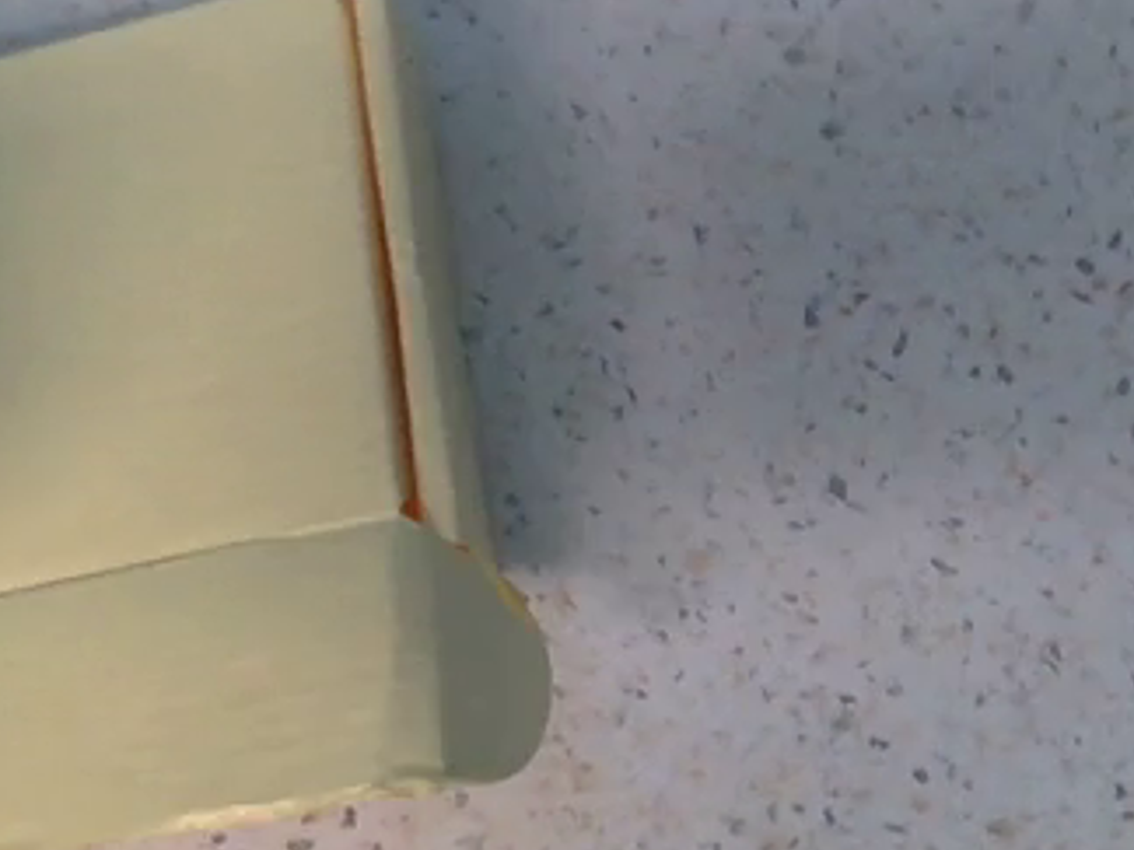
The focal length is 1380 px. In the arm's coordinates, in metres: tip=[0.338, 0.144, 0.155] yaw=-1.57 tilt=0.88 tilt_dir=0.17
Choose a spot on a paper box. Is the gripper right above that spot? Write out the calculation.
Paper box: at (124, 554)
Spot straight below the gripper: (676, 803)
Offset right in the picture ≈ -0.076 m
Offset up in the picture ≈ 0.036 m
Picture right, in the arm's axes = (cos(yaw), sin(yaw)) = (cos(-1.57), sin(-1.57)) = (0.001, -1.000)
Picture up, in the arm's axes = (-sin(yaw), cos(yaw)) = (1.000, 0.001)
Move = offset right × picture right + offset up × picture up = -0.076 × (0.001, -1.000) + 0.036 × (1.000, 0.001) = (0.036, 0.076) m
Target = tip + move = (0.338, 0.144) + (0.036, 0.076) = (0.374, 0.220) m
Length of the move = √(0.036² + 0.076²) = 0.084 m
Lined up (within 0.02 m)? 0.084 ≥ 0.02, so no
